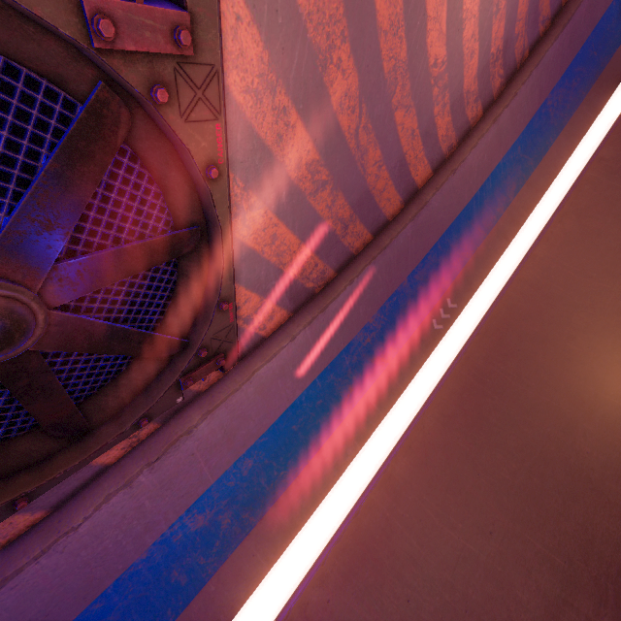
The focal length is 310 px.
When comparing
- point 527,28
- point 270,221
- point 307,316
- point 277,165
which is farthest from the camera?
point 527,28

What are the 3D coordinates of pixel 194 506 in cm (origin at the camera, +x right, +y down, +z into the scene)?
(-252, 426, 674)

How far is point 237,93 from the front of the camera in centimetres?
460

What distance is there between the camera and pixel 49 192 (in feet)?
9.14

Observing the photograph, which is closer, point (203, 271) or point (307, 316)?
point (203, 271)

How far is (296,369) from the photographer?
26.5ft

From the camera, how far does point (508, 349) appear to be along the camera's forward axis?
1045 cm

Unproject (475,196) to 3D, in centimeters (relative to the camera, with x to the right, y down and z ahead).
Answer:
(633, -436, 1188)

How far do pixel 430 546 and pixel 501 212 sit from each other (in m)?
11.7

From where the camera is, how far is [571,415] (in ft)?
29.8

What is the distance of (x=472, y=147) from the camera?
11.0 m

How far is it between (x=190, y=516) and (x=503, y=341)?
10.6m

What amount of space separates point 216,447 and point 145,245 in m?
4.88

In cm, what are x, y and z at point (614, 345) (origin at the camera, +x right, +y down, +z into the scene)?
(974, 113, 994)

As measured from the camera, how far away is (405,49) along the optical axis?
7.05 meters

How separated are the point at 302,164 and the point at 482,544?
981 cm

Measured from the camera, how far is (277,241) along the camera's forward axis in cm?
692

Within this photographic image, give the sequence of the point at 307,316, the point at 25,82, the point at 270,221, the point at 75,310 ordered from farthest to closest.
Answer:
the point at 307,316, the point at 270,221, the point at 75,310, the point at 25,82

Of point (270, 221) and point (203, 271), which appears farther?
point (270, 221)

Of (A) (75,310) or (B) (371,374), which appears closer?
(A) (75,310)

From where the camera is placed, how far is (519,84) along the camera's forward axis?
11609 millimetres

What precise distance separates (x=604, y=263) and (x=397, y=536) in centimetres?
1180

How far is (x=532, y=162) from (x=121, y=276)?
1574 centimetres
